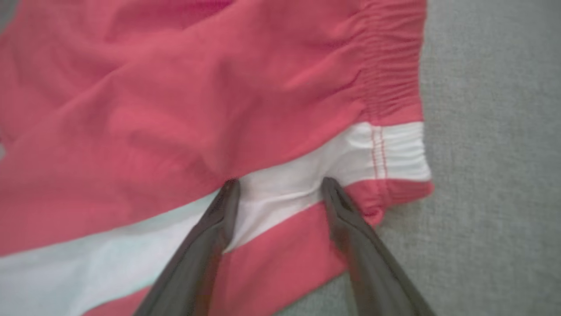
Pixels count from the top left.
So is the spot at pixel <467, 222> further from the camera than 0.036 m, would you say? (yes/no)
yes
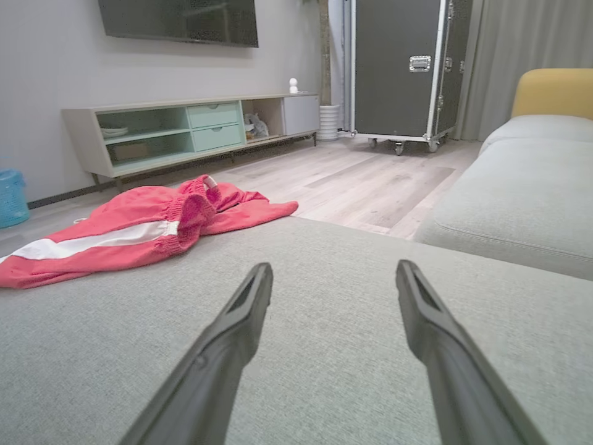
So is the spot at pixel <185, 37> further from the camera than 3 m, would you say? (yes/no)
no
